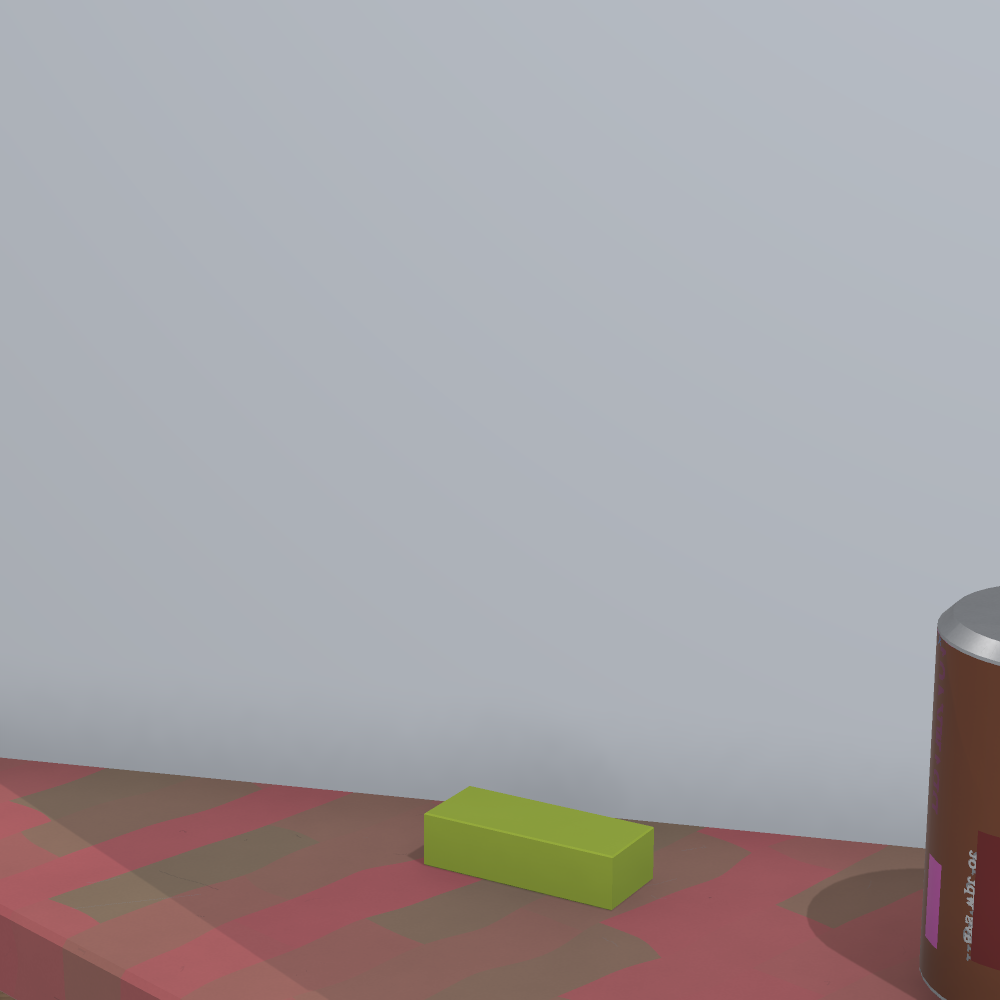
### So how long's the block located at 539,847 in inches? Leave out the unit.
2.9

